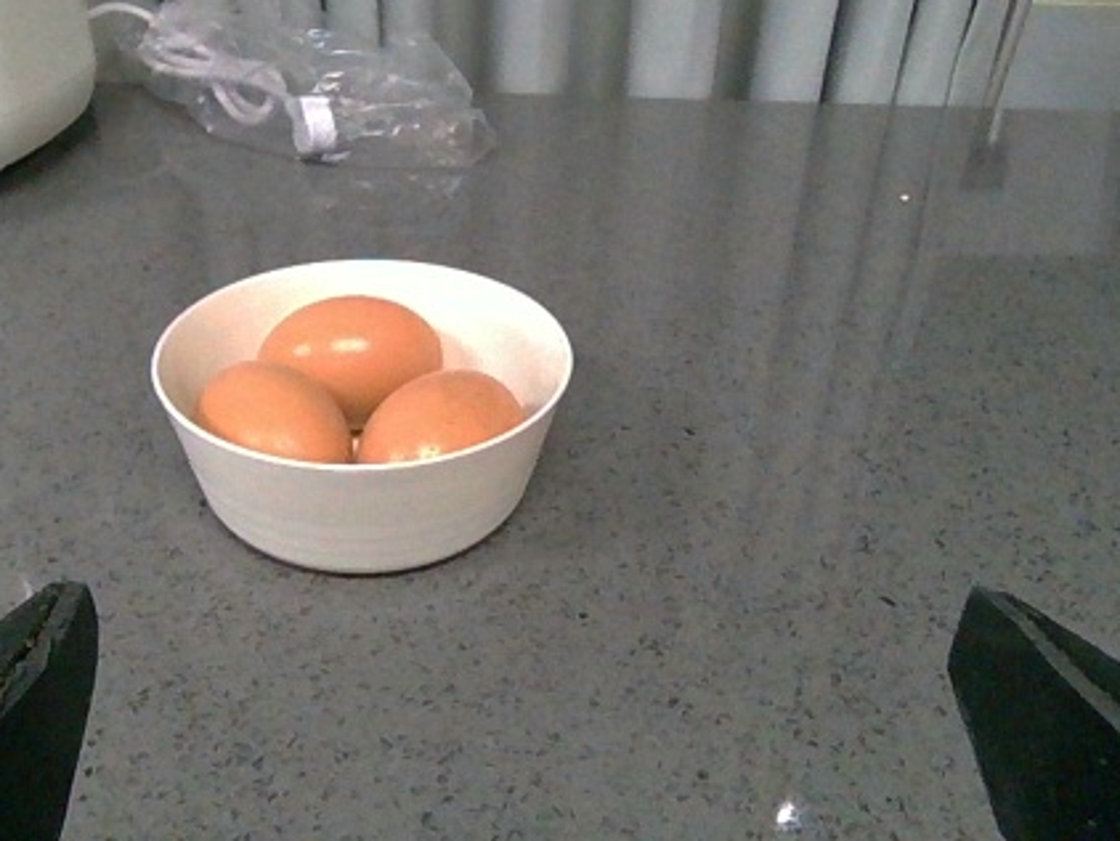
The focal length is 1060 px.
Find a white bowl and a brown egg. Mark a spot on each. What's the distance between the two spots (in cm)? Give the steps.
White bowl: at (303, 513), depth ≈ 27.2 cm
Brown egg: at (269, 409), depth ≈ 28.4 cm
Gap across the image ≈ 2.8 cm
Depth gap = 28.4 - 27.2 = 1.2 cm
Straight-line distance = √(gap across the image² + depth gap²) = √(2.8² + 1.2²) = 3.0 cm
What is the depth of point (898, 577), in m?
0.29
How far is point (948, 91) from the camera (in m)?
0.70
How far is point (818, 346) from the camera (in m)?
0.41
